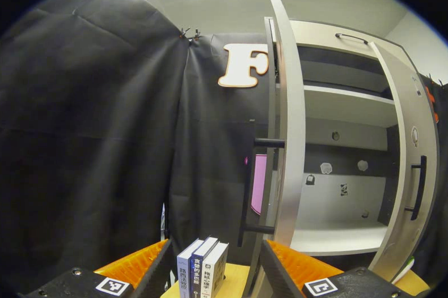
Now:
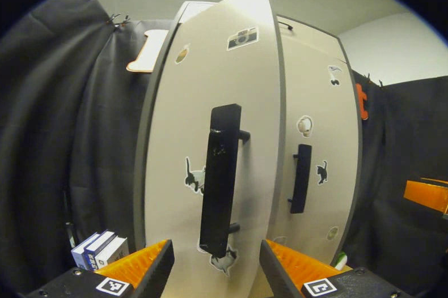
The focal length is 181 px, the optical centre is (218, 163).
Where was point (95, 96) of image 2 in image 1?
[190, 110]
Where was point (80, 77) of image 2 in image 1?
[172, 92]
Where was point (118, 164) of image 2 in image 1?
[220, 174]
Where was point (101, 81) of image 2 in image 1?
[194, 96]
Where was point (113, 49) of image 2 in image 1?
[195, 63]
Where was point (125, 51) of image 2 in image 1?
[210, 66]
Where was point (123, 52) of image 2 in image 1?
[208, 67]
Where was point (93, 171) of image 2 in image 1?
[194, 181]
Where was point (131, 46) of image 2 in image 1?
[215, 60]
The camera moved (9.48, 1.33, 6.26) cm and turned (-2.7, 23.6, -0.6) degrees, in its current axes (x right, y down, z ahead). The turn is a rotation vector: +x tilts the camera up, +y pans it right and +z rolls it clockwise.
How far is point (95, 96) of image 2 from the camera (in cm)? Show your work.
Match in image 1: (190, 110)
Lens distortion: too large to triangulate
Depth by eye: about 56.9 cm
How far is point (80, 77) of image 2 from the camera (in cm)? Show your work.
Match in image 1: (172, 92)
Lens distortion: too large to triangulate
Depth by eye: about 46.7 cm
